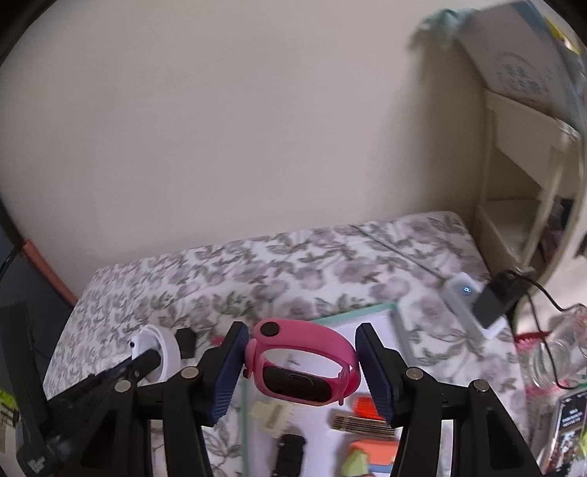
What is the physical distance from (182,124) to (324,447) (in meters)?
0.618

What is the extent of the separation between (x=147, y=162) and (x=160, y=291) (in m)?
0.327

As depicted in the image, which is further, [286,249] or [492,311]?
[286,249]

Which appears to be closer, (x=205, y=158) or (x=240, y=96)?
(x=240, y=96)

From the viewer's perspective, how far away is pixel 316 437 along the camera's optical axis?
0.220 m

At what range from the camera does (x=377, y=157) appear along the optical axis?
441 millimetres

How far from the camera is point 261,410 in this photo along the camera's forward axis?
24.3 centimetres

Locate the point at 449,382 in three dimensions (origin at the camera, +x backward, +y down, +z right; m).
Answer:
(-0.221, 0.181, 0.204)

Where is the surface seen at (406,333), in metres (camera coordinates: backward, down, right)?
(-0.269, 0.121, 0.148)

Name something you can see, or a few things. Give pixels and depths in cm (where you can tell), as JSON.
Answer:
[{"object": "flowery bed cover", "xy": [295, 269], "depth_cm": 45.6}, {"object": "pink rubber watch band", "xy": [303, 363]}]

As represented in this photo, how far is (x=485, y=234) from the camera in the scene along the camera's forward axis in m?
0.418

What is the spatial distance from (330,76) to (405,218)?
12.84 inches

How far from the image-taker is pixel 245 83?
0.380 m

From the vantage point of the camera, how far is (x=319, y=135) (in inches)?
17.05

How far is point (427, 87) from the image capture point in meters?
0.333

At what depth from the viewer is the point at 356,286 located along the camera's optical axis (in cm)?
38.6

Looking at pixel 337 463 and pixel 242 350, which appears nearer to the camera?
pixel 242 350

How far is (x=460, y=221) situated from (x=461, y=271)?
14.1cm
